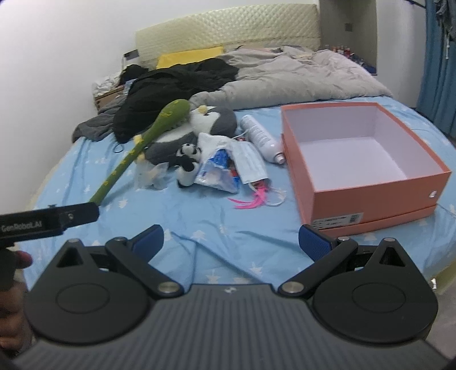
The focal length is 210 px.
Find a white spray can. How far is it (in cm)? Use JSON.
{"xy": [271, 150], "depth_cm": 52.3}
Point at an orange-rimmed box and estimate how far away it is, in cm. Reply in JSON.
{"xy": [363, 174], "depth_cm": 45.2}
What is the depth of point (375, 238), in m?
0.311
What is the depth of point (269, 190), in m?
0.467
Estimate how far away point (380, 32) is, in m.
1.192
